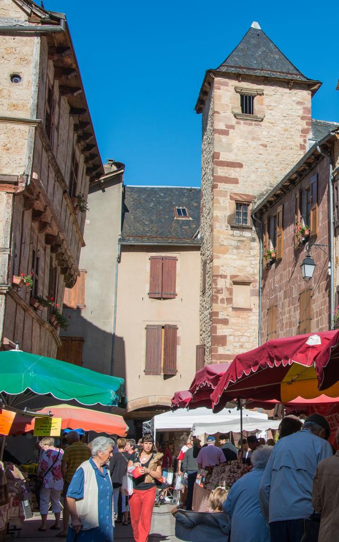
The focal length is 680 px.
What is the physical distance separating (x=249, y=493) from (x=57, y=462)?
237 inches

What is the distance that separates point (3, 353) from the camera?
7.65 metres

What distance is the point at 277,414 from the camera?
48.8 ft

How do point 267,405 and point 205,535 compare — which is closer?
point 205,535

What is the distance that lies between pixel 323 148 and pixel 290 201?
3.30 m

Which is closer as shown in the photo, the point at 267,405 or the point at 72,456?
the point at 72,456

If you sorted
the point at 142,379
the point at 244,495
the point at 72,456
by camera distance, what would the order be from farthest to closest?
the point at 142,379
the point at 72,456
the point at 244,495

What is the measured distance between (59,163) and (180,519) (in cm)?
1000

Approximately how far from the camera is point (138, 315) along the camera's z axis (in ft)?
86.2

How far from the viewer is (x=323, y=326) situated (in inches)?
643

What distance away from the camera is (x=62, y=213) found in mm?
14922

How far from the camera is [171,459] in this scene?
21.4 m

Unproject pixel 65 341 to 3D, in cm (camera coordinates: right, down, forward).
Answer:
(-395, 268, 2586)

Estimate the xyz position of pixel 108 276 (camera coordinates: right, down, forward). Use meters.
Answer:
(-2.37, 0.20, 26.64)

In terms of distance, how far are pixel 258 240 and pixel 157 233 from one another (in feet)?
18.8

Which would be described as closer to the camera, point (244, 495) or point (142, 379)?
point (244, 495)

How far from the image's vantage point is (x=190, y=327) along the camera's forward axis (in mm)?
25906

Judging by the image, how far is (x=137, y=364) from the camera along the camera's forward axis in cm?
2577

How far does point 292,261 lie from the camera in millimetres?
19188

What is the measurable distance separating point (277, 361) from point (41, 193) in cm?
745

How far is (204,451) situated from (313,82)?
18577mm

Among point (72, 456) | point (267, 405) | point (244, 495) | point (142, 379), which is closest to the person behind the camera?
point (244, 495)

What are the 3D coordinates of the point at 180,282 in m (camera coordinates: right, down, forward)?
(0.42, 0.46, 26.39)
